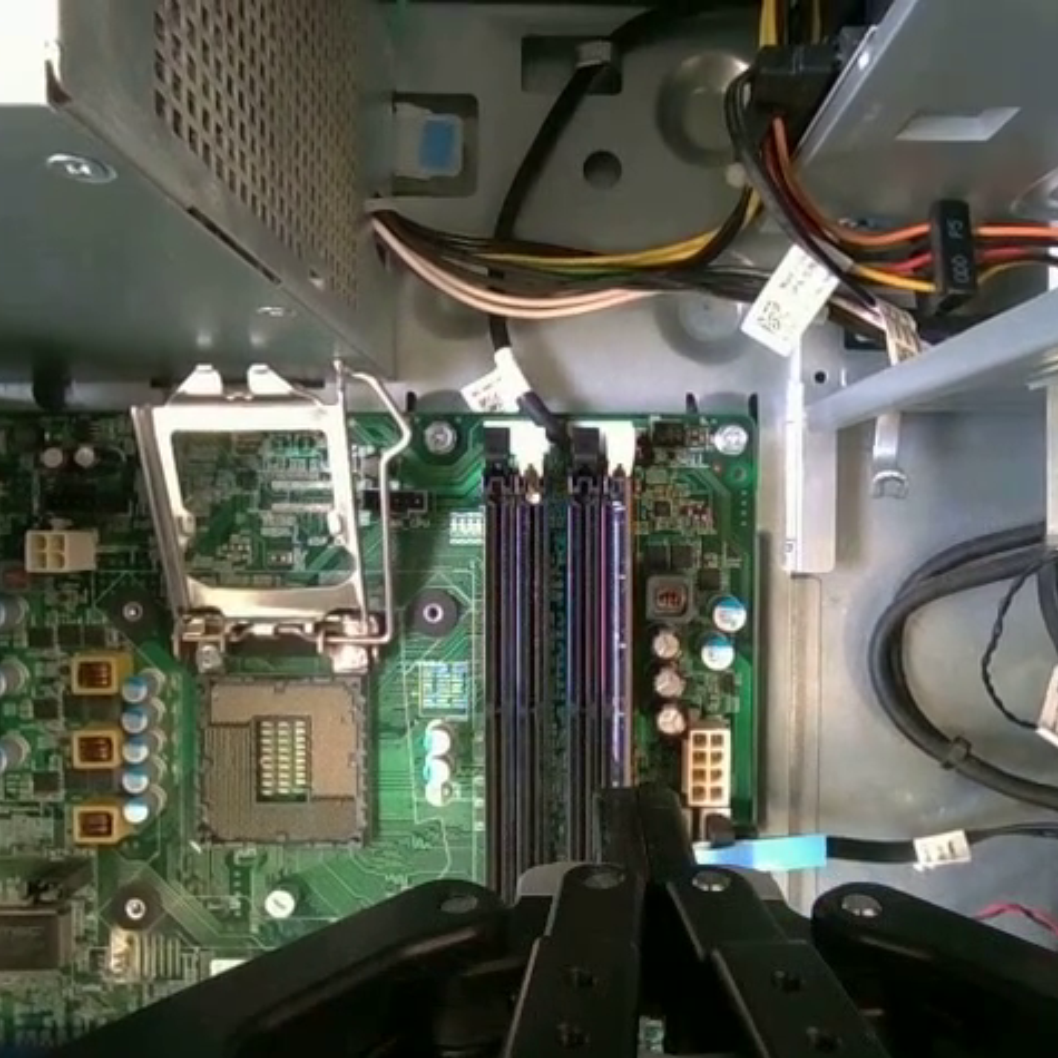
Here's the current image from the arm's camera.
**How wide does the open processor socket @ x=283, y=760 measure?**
Probably around 0.040 m.

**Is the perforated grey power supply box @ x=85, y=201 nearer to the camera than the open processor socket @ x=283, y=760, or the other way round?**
It's the perforated grey power supply box.

